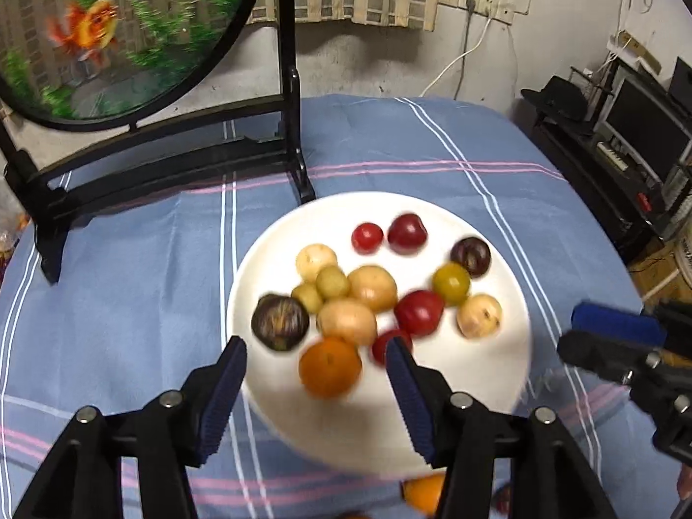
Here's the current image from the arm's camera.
**Across, is the small orange fruit at 329,367 bigger than 30 mm? Yes or no?**
yes

**How do the black stand at 204,161 and the plate compare, which is closer to the camera?**
the plate

**what is distance of the small orange fruit at 329,367 to the camera
[mm]**
194 mm

**The round fish tank is how far from the camera? [mm]**
187 mm

